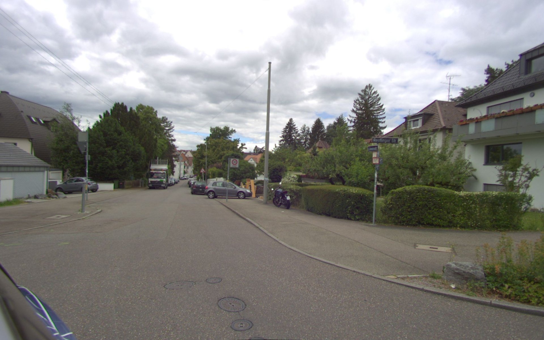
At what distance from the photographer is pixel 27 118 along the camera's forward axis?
3263 cm

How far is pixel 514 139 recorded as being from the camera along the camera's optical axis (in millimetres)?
18311

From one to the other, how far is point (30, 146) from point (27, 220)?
97.6 ft

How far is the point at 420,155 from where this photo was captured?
451 inches

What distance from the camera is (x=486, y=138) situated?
65.4 ft

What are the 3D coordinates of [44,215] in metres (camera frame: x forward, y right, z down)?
(10.34, -8.15, 1.64)

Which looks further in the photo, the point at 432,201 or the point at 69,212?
the point at 69,212

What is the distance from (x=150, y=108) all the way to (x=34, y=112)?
123ft

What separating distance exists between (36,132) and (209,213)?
106 ft

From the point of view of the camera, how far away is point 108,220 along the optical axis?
934 centimetres

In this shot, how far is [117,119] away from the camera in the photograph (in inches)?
1643

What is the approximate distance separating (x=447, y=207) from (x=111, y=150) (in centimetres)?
3521

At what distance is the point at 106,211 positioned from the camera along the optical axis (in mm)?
12122

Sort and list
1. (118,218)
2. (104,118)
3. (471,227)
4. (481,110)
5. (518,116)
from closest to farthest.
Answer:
(471,227), (118,218), (518,116), (481,110), (104,118)

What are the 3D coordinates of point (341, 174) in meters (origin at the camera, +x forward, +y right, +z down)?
(15.64, 4.08, 0.30)

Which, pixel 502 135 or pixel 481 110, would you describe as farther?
pixel 481 110

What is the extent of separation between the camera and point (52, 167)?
3177 cm

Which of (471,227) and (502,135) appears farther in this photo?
(502,135)

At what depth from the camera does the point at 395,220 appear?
371 inches

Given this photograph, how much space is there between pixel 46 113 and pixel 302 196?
40.2 m

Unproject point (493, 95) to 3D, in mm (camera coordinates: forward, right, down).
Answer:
(19700, 15768, -4956)

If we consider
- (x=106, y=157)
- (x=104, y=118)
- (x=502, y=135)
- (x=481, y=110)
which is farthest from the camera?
(x=104, y=118)

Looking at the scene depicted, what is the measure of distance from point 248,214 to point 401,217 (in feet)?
19.6
